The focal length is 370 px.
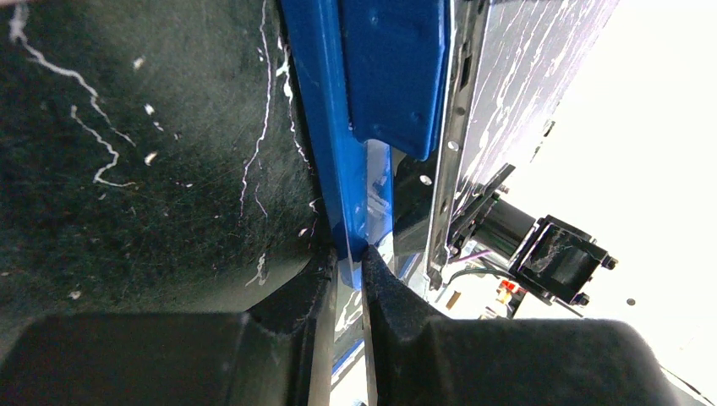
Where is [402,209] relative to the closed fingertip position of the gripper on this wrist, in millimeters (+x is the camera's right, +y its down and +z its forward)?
(23, -17, 2)

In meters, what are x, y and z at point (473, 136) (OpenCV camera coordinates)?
(0.081, -0.046, 0.242)

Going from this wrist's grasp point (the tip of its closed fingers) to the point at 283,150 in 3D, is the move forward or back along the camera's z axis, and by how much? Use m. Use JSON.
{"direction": "back", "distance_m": 0.057}

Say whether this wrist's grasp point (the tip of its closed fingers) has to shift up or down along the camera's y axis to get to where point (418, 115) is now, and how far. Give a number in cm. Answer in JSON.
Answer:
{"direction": "up", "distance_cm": 3.9}

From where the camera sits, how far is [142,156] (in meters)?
0.063

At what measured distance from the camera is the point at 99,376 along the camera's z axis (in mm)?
30

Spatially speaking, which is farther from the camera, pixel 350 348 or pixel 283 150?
pixel 350 348

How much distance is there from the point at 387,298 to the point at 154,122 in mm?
61

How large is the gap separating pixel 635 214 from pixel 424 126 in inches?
26.99

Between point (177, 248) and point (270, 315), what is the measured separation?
2.7cm

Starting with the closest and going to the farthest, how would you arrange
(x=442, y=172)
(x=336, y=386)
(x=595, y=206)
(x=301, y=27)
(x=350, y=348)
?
(x=301, y=27), (x=442, y=172), (x=350, y=348), (x=336, y=386), (x=595, y=206)

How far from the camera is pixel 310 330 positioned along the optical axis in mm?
69

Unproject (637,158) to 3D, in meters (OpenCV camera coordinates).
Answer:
(0.446, -0.075, 0.564)

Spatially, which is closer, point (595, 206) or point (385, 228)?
point (385, 228)

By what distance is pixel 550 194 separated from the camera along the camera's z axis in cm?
68.3

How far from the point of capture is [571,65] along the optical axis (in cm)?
43.9

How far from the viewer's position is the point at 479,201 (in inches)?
16.60

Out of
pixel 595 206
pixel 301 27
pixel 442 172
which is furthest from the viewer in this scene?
pixel 595 206

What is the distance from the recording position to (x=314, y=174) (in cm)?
11.1

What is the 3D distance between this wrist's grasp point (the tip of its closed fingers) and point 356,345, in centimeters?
19.0

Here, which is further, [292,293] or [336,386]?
[336,386]

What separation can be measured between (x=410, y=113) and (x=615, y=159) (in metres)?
0.649

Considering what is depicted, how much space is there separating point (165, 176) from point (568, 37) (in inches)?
14.72

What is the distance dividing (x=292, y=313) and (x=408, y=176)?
0.077 metres

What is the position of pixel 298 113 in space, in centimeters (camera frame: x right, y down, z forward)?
(-1.3, -2.3, 8.9)

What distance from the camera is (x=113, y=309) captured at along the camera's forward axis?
0.250 feet

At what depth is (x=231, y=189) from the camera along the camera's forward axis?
8.5 centimetres
